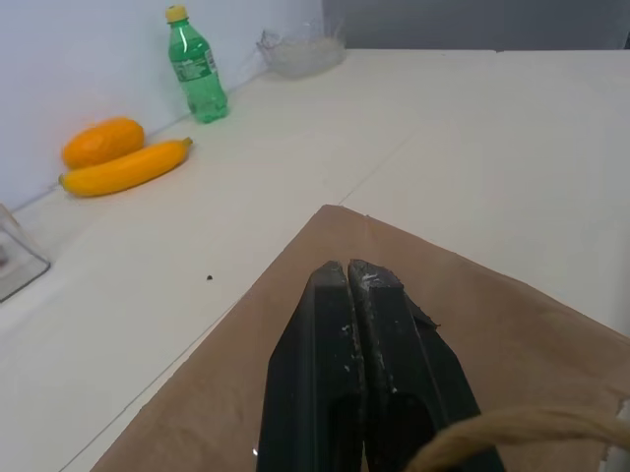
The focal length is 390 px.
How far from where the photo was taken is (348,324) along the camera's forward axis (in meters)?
0.067

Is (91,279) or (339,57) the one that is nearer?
(91,279)

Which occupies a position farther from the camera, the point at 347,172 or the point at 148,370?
the point at 347,172

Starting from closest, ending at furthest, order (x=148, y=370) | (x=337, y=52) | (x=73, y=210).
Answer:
(x=148, y=370)
(x=73, y=210)
(x=337, y=52)

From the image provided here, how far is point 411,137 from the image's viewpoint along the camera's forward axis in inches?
17.40

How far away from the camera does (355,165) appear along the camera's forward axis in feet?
1.378

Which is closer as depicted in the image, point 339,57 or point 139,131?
point 139,131

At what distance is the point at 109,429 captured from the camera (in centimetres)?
24.4

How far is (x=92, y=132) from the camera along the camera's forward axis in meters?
0.527

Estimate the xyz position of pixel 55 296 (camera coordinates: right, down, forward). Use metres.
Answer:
(-0.244, 0.055, 0.362)

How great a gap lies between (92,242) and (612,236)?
47.6cm

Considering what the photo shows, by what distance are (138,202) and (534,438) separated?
1.522 ft

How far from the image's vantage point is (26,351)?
317 millimetres

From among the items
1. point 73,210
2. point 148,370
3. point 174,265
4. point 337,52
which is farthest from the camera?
point 337,52

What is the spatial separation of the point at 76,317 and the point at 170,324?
10.0 cm

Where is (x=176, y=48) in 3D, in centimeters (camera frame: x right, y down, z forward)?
(-19.4, -26.7, 54.3)

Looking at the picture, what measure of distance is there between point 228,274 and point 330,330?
27.6 centimetres

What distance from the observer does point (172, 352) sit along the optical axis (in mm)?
281

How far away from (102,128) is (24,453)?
422mm

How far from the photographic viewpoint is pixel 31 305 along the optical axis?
36.0cm

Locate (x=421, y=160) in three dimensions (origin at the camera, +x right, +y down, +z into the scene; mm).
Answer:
(110, -79, 399)

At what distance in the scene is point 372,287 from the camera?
0.074m

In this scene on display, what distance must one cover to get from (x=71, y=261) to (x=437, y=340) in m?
0.431
